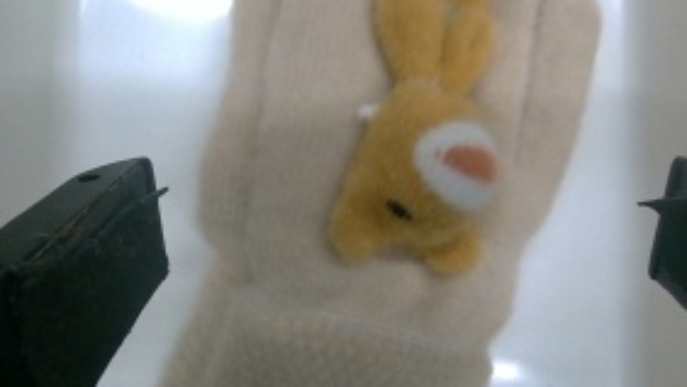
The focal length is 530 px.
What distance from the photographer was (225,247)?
0.526ft

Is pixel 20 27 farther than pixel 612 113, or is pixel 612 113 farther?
pixel 612 113

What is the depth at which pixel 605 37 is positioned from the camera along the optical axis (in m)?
0.181

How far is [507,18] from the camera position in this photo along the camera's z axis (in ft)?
0.589

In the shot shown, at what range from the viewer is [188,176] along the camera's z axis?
159 mm

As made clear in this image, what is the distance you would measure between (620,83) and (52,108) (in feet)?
0.601

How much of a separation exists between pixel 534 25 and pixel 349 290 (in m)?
0.112

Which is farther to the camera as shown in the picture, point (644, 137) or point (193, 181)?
point (644, 137)

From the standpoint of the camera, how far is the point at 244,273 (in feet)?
0.528

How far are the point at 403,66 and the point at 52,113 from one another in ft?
0.344

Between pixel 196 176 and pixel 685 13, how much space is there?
7.14 inches

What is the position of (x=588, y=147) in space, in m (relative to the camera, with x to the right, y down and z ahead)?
(0.085, -0.016, 0.179)

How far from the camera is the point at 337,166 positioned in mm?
164

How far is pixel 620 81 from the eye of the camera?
0.595ft

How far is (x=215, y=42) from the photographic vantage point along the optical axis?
6.37 inches

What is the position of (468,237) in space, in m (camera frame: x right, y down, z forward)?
(0.041, 0.014, 0.170)

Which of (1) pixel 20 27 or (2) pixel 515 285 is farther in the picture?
(2) pixel 515 285
